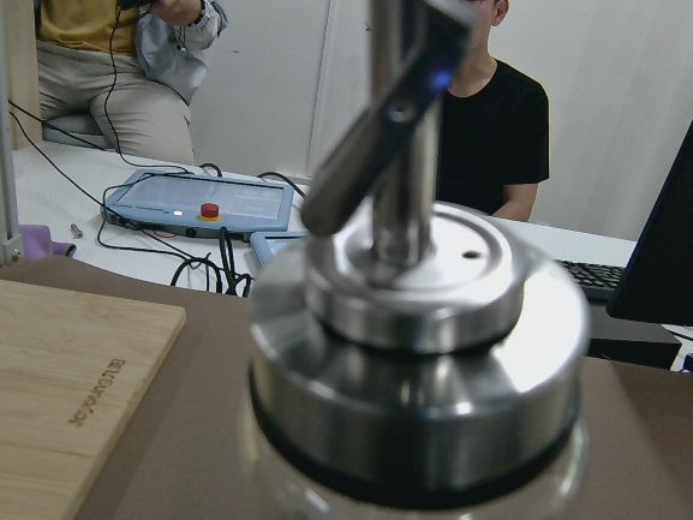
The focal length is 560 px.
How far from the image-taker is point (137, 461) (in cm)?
34.5

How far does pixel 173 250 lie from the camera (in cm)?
83.0

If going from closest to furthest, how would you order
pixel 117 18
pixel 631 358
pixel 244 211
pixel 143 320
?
pixel 143 320
pixel 631 358
pixel 244 211
pixel 117 18

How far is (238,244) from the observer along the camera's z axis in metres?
0.875

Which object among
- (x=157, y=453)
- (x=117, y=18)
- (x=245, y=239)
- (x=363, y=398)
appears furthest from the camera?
(x=117, y=18)

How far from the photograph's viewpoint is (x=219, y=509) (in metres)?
0.325

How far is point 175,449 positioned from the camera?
0.359 meters

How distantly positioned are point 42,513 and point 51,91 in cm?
143.6

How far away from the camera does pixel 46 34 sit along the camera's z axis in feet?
4.792

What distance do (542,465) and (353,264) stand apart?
85 mm

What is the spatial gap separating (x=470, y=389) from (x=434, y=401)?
0.011 meters

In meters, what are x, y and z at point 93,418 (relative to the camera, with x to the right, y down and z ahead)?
(-0.159, 0.100, 0.350)

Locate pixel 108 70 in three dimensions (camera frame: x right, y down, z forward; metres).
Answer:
(-0.624, -0.498, 1.455)

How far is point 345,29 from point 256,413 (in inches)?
88.66

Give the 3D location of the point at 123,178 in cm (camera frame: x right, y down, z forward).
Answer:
(-43.3, -15.9, 107.8)

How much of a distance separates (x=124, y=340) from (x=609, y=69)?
7.604 ft

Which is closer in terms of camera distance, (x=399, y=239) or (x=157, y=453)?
(x=399, y=239)

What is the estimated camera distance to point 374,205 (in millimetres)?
165

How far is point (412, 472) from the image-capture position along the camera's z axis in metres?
0.152

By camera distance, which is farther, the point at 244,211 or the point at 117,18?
the point at 117,18

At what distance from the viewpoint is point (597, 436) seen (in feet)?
1.434

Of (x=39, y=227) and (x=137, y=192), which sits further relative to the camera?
(x=137, y=192)

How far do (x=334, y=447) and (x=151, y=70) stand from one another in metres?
1.547
